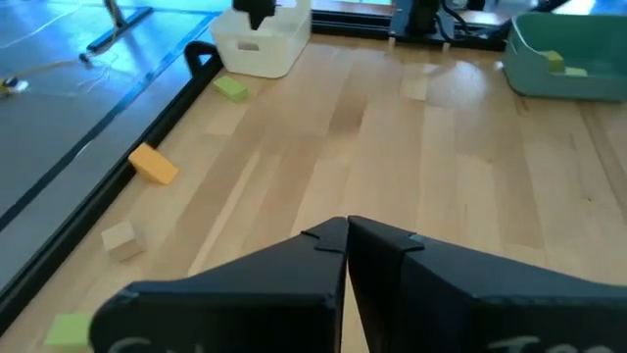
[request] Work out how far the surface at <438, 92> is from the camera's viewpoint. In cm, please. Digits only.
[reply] 54.7
